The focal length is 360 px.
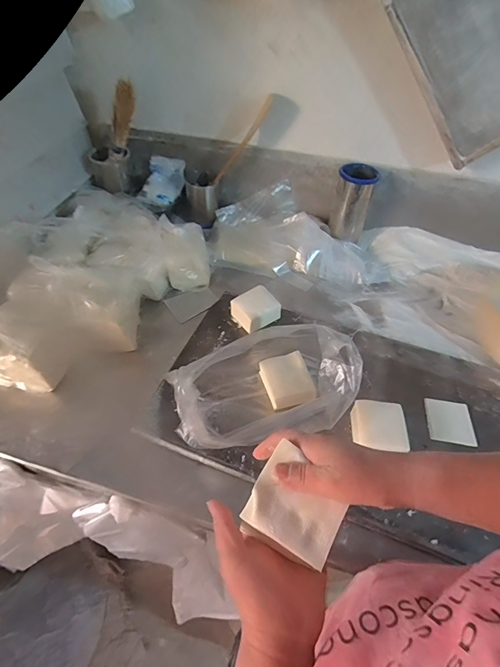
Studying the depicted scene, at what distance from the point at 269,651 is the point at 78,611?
1.137 meters

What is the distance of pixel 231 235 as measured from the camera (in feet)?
3.138

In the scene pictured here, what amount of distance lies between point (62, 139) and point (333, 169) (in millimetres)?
693

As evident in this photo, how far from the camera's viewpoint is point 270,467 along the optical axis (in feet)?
1.083

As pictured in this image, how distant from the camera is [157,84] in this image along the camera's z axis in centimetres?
87.3

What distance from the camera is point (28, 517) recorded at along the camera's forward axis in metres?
0.647

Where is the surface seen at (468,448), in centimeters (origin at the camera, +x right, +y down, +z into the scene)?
(35.8, 18.7, 58.9)

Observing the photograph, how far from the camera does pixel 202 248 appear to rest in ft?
2.861

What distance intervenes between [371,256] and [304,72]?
45.9 centimetres

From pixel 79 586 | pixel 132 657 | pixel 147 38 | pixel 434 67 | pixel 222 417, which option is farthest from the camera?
pixel 79 586

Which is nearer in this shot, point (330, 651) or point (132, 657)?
point (330, 651)

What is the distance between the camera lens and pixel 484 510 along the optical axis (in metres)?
0.291

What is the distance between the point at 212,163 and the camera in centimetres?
98.9

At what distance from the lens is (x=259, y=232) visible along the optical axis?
934 mm

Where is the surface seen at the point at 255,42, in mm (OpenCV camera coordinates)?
(11, -616, 762)

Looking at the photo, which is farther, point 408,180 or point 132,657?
point 132,657

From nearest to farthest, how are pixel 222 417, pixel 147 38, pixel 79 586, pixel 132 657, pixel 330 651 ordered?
pixel 330 651
pixel 222 417
pixel 147 38
pixel 132 657
pixel 79 586

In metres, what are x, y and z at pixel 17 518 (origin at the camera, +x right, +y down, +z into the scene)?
(-0.412, 0.328, 0.639)

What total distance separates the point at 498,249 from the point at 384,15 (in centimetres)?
62.9

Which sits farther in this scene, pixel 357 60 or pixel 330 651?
pixel 357 60

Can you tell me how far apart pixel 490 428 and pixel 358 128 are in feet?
2.271

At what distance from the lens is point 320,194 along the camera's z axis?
96.3 cm

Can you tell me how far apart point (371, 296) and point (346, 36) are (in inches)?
20.72
